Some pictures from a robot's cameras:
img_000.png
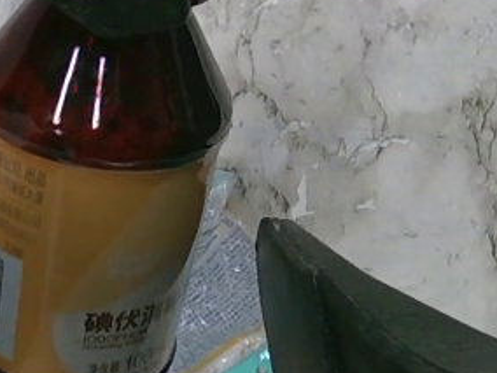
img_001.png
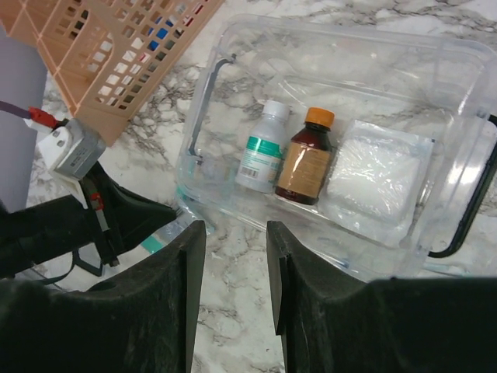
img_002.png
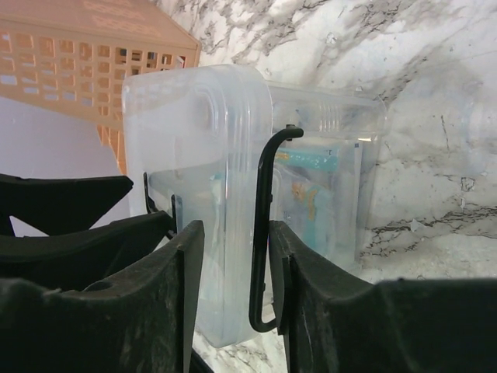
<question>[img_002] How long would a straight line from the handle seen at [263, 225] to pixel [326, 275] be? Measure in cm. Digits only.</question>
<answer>7.1</answer>
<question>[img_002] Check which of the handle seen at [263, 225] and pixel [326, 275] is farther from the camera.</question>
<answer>handle seen at [263, 225]</answer>
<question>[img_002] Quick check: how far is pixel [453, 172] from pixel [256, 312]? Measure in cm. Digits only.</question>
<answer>14.5</answer>
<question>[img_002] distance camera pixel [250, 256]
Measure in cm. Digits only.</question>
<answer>16.5</answer>
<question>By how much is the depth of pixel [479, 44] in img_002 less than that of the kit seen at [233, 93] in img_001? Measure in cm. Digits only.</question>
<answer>23.6</answer>
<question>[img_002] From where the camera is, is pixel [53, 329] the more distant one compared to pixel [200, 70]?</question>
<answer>No</answer>
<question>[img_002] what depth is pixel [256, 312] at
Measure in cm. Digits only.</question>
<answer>16.5</answer>
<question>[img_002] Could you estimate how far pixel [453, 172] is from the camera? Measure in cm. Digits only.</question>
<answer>18.5</answer>
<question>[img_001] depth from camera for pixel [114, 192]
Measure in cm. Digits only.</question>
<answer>31.2</answer>
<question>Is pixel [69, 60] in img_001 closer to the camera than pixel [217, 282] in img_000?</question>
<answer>No</answer>
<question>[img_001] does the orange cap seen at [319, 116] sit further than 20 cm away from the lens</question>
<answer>Yes</answer>
